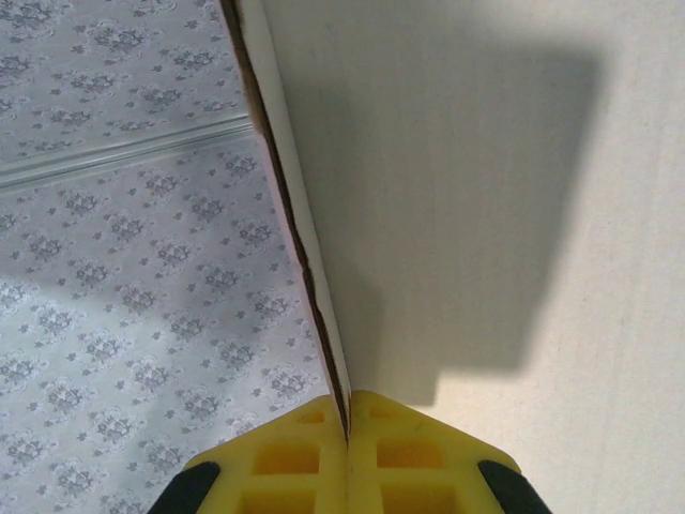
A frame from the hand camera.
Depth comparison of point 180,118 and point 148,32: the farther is point 180,118.
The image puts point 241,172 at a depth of 0.669 m.
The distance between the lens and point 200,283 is 0.638 m.
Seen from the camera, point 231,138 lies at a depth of 0.676 m.
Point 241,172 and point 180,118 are 0.123 m apart.
